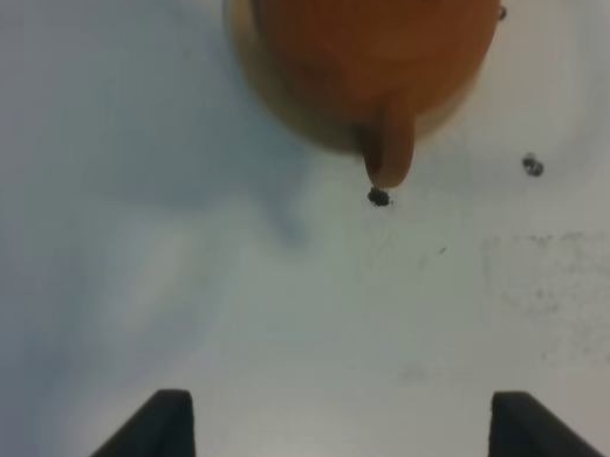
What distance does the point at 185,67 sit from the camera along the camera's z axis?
0.294 meters

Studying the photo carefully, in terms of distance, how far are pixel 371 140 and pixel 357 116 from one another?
0.016 metres

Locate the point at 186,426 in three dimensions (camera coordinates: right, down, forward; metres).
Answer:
(-0.019, 0.032, 0.114)

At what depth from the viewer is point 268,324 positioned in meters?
0.298

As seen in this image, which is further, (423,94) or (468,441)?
(468,441)

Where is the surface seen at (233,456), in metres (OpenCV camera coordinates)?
(-0.030, 0.095, 0.297)

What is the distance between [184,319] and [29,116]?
0.101m

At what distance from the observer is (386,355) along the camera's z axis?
0.999 ft

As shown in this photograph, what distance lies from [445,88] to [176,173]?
0.374 ft

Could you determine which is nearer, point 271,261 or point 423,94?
point 423,94

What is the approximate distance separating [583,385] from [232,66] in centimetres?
20.8

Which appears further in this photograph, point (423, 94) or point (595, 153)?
point (595, 153)

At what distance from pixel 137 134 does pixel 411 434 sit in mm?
171

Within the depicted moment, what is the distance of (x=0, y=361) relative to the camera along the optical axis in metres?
0.285

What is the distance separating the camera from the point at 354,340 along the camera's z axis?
0.303m

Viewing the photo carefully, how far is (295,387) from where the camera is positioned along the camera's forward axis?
0.983ft

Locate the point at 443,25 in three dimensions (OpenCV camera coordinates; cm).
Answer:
(4.6, -6.7, 23.5)

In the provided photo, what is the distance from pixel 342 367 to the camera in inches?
11.90

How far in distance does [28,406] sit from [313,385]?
114 millimetres

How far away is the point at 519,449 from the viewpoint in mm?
104

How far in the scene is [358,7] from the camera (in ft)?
0.751
